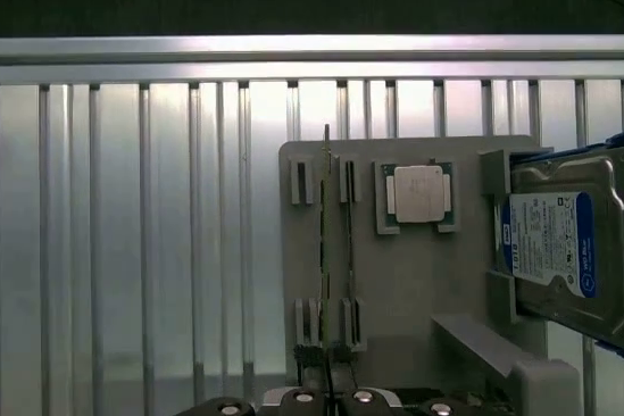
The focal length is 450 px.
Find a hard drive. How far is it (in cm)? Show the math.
Location: (582, 242)
Edges: (581, 150), (581, 331)
Size in pixels = 331 - 150 = 181 px
Real size ≈ 10.2 cm
Distance from the camera = focal length × real size / size in pixels = 450 × 10.2 / 181 = 25.4 cm
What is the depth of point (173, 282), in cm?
35.5
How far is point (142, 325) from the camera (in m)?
0.353
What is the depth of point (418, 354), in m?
0.352
